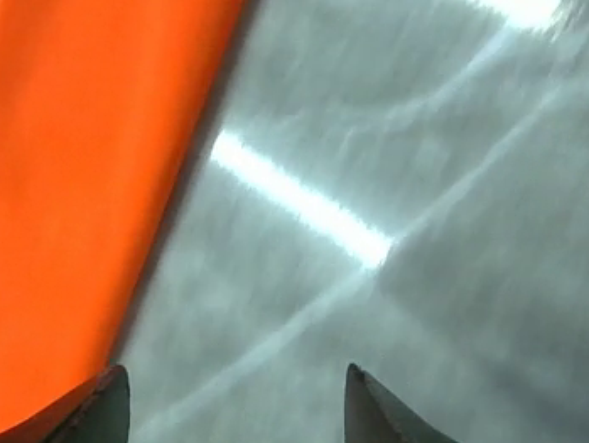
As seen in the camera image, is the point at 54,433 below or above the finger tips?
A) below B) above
A
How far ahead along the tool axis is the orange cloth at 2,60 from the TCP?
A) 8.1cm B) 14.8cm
B
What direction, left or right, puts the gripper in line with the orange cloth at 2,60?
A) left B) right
A
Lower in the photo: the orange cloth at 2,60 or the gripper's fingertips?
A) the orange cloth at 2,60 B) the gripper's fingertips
B
